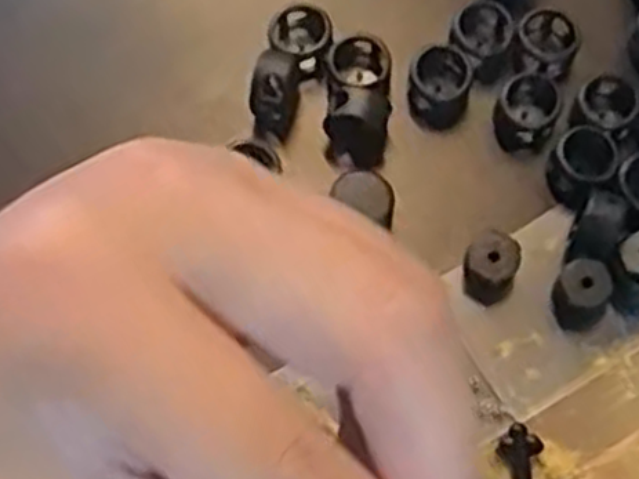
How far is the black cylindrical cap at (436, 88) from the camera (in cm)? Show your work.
Edges: (440, 44), (440, 132)
Physical size ≈ 2.4 cm
Apparent size = 132 − 44 = 88 px
Focal length ≈ 960 px
Depth = focal length × physical size / apparent size = 960 × 2.4 / 88 = 26.2 cm
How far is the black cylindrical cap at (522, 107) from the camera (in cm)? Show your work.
Edges: (526, 71), (526, 153)
Physical size ≈ 2.2 cm
Apparent size = 153 − 71 = 82 px
Depth = focal length × physical size / apparent size = 960 × 2.2 / 82 = 25.8 cm
